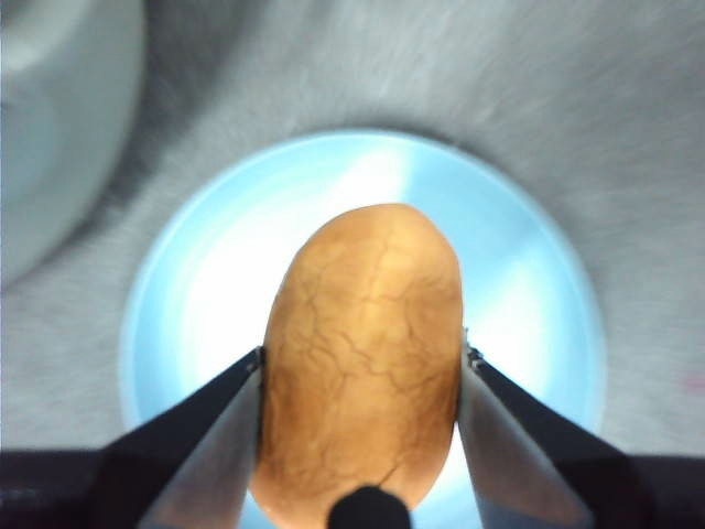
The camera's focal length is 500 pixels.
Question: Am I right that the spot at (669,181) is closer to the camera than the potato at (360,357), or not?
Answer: no

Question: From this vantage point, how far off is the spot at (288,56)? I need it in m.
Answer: around 0.234 meters

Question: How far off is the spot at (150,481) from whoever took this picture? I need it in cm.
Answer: around 6.9 centimeters

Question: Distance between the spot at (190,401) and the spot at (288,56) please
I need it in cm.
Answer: around 18.5 centimeters

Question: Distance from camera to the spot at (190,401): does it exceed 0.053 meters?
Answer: yes

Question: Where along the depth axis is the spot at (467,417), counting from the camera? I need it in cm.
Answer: around 11.5 centimeters

